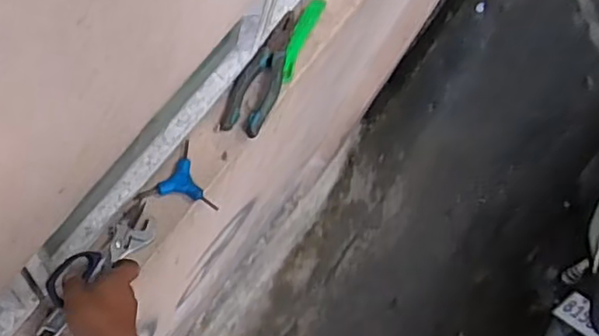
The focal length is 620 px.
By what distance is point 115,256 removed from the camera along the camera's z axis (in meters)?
0.694

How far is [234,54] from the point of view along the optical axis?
83.7cm

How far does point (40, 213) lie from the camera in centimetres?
30.5

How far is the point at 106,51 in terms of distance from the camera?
0.265m

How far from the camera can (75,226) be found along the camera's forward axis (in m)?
0.684

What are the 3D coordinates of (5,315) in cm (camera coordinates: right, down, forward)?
(-32.3, 16.3, 62.5)

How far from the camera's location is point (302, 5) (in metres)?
0.942

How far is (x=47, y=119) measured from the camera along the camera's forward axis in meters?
0.248

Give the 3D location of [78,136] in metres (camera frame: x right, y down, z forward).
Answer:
(-0.111, -0.016, 0.295)

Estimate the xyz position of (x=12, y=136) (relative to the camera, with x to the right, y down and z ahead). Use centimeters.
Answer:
(-11.4, -1.3, 22.9)

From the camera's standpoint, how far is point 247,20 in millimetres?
808

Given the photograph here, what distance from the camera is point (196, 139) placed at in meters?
0.809
